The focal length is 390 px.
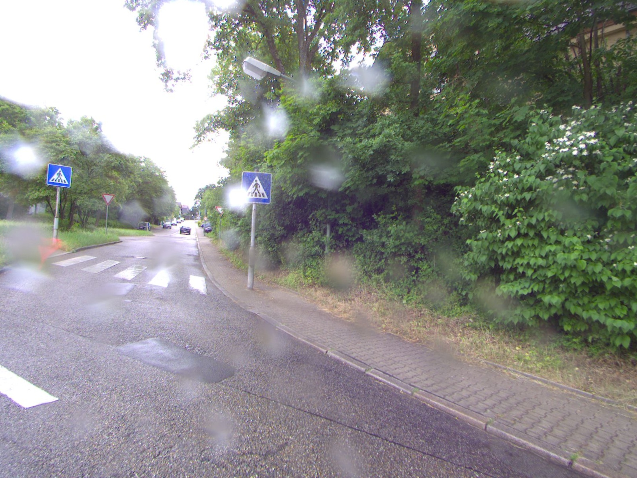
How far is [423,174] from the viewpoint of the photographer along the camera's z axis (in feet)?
26.3

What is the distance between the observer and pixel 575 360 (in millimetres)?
5721

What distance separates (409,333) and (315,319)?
6.02 ft

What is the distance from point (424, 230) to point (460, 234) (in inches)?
34.3

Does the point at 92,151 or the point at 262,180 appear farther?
the point at 92,151

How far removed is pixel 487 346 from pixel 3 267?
10.5m

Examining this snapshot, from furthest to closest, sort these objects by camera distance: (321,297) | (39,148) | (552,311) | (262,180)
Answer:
(39,148), (262,180), (321,297), (552,311)

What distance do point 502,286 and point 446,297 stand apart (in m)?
1.39

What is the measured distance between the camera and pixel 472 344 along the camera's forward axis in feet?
21.0

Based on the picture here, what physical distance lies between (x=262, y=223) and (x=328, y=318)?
23.8 feet

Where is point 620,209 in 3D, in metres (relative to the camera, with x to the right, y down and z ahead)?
(3.86, -0.35, 5.25)

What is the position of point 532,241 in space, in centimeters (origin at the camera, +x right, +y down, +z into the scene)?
(314, 4, 597)

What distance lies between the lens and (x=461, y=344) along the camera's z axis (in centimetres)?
652

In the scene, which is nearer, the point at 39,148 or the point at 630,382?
the point at 630,382

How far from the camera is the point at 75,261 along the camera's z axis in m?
12.7

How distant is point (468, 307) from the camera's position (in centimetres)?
759

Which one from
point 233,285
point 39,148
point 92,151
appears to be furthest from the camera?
point 92,151

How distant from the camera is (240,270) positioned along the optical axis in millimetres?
15324

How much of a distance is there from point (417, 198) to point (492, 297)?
348 cm

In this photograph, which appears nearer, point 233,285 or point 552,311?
point 552,311

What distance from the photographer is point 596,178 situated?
521cm

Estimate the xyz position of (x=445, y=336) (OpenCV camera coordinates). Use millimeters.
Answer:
(2185, 1629, 6884)

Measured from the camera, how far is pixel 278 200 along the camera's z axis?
12.6 m
